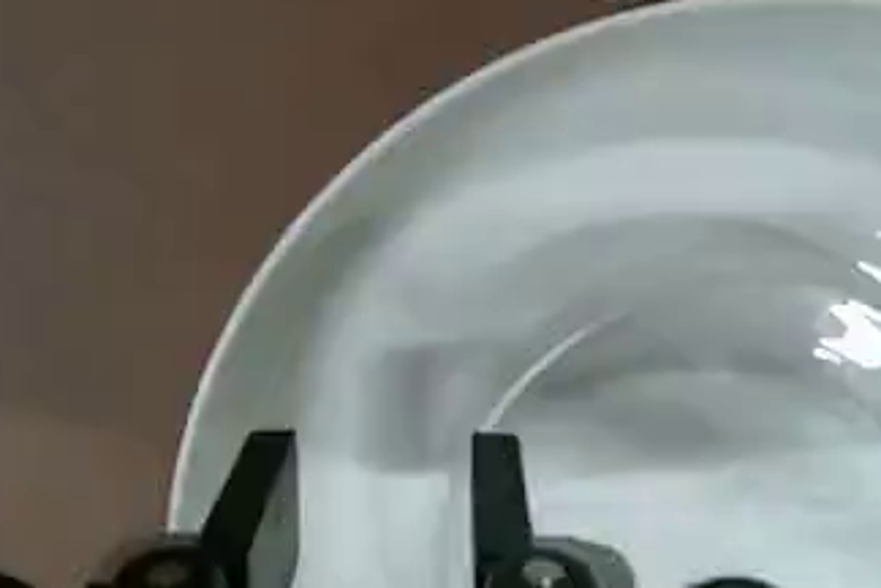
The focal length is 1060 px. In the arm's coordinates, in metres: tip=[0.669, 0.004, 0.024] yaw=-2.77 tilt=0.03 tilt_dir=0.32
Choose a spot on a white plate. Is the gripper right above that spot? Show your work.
White plate: at (847, 295)
Where the gripper would land: (395, 446)
Error right in the picture ≈ 0.072 m
Error up in the picture ≈ 0.025 m
Picture right, in the arm's axes = (cos(yaw), sin(yaw)) = (cos(-2.77), sin(-2.77)) = (-0.932, -0.363)
Picture up, in the arm's axes = (-sin(yaw), cos(yaw)) = (0.363, -0.932)
Move = error right × picture right + error up × picture up = 0.072 × (-0.932, -0.363) + 0.025 × (0.363, -0.932) = (-0.058, -0.049) m
Target = tip + move = (0.669, 0.004) + (-0.058, -0.049) = (0.611, -0.045) m
Length of the move = √((-0.058)² + (-0.049)²) = 0.076 m
Lined up (within 0.02 m)? 0.076 ≥ 0.02, so no
